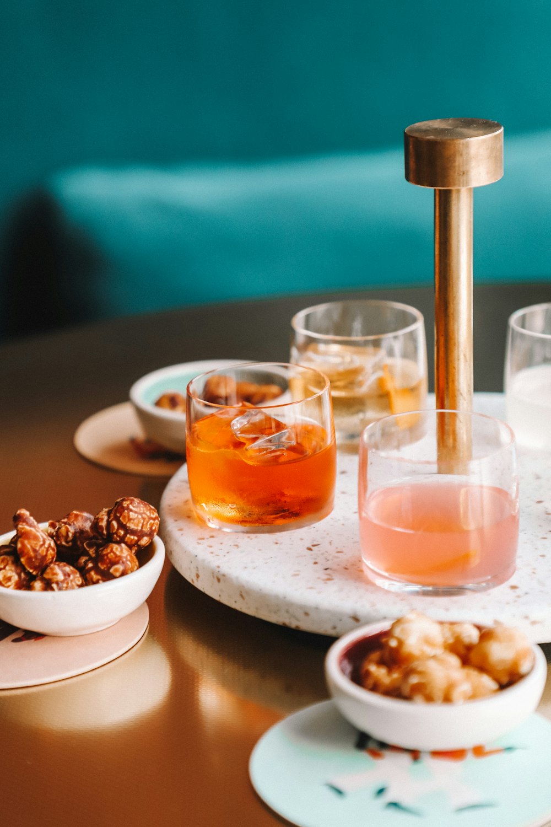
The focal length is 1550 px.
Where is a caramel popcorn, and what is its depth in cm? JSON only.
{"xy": [445, 660], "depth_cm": 68.0}
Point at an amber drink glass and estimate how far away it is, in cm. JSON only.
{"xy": [260, 446], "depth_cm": 83.0}
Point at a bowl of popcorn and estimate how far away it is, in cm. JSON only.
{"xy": [435, 681], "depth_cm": 66.8}
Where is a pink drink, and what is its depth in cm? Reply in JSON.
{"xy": [439, 532], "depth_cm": 74.6}
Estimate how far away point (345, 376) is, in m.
0.959
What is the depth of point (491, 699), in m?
0.665
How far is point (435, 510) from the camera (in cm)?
75.7
